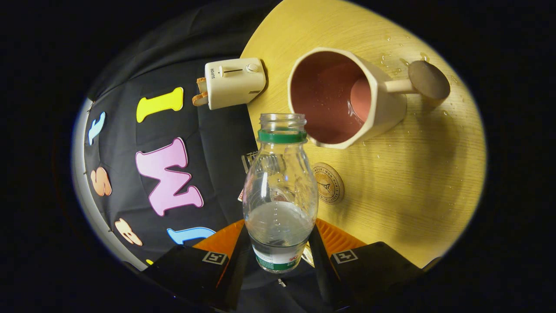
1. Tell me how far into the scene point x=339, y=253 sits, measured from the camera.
6.7 cm
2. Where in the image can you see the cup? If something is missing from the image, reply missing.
x=343, y=98
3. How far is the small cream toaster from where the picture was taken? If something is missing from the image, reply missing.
28.2 cm
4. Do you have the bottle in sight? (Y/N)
Y
